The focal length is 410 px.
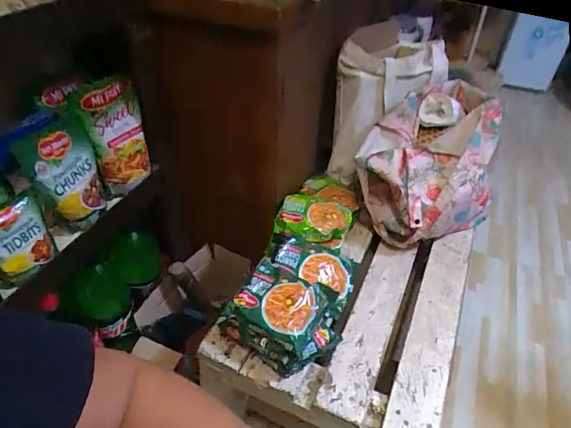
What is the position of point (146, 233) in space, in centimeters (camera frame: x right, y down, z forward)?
(-27.8, 4.0, 82.7)

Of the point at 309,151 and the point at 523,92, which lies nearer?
the point at 309,151

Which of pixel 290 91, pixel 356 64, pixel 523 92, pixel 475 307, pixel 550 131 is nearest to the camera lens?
pixel 290 91

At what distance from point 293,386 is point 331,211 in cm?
31.3

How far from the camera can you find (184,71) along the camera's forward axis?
621 mm

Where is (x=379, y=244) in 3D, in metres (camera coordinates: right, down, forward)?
(0.189, 0.062, 0.834)

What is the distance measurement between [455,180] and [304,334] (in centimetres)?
38.2

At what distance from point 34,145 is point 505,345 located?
1.086 metres

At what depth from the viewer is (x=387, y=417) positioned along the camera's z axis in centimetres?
58.6

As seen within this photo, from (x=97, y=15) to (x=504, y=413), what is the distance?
1113 mm

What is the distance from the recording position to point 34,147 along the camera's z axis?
0.581 meters

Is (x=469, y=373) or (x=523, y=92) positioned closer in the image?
(x=469, y=373)

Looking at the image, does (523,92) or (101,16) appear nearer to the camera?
(101,16)

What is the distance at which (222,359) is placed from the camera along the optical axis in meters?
0.645

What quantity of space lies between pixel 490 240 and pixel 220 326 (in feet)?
3.133

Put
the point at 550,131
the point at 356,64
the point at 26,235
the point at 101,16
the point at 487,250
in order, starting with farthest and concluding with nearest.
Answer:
the point at 550,131, the point at 487,250, the point at 356,64, the point at 101,16, the point at 26,235

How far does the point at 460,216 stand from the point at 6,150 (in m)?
0.753

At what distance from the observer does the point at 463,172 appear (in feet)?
2.372

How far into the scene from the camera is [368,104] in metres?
0.813

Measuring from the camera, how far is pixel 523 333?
3.437 feet

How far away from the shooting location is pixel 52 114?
2.142 ft

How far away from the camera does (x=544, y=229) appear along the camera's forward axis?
1.348 meters

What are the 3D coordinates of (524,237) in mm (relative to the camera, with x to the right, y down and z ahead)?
(758, 74, 1305)
